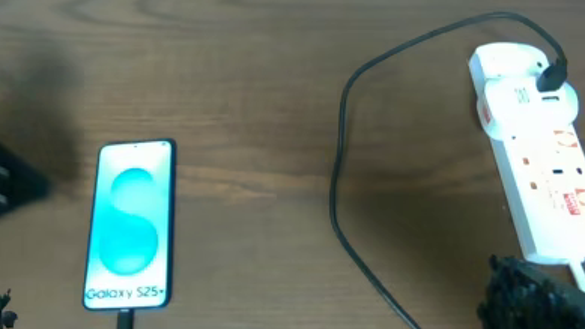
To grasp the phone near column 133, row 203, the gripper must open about 76 mm.
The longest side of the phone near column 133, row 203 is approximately 155 mm.
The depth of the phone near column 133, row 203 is 449 mm.
